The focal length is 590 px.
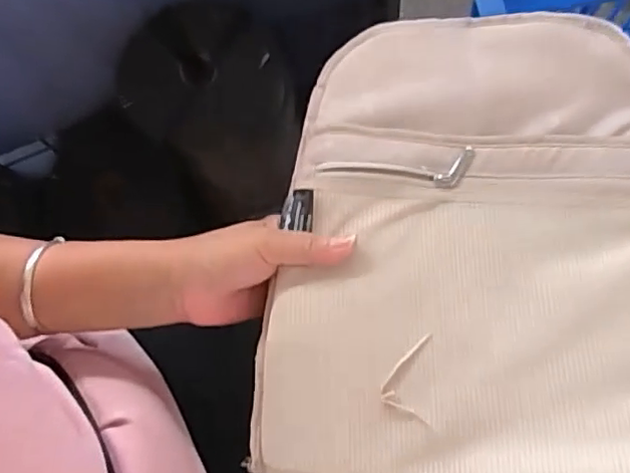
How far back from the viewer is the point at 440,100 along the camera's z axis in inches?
17.21

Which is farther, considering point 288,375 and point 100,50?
point 100,50

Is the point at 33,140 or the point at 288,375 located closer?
the point at 288,375

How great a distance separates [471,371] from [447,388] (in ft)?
0.061

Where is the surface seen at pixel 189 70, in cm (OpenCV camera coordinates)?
(-13.7, -18.7, 64.9)

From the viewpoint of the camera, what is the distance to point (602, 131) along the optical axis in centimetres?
40.3

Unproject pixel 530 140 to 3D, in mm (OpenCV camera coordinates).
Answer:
(159, -72, 415)

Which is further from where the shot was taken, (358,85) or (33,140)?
(33,140)

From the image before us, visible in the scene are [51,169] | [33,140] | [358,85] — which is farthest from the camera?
[51,169]

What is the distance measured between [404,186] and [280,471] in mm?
204

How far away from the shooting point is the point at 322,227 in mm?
413

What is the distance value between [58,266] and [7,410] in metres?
0.145

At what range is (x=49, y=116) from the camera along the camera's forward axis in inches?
28.58

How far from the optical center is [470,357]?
0.378m

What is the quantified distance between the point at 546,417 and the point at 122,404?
0.879 ft

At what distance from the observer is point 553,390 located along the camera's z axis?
356mm

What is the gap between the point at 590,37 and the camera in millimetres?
428

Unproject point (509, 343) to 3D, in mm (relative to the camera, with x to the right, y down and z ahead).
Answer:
(126, 67, 374)

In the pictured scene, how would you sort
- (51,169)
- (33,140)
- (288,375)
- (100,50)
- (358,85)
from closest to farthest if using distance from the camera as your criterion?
1. (288,375)
2. (358,85)
3. (100,50)
4. (33,140)
5. (51,169)

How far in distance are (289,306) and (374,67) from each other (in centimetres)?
19.9

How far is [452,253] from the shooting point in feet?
1.315

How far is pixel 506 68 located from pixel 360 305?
0.711ft

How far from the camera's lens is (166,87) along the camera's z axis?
26.87 inches
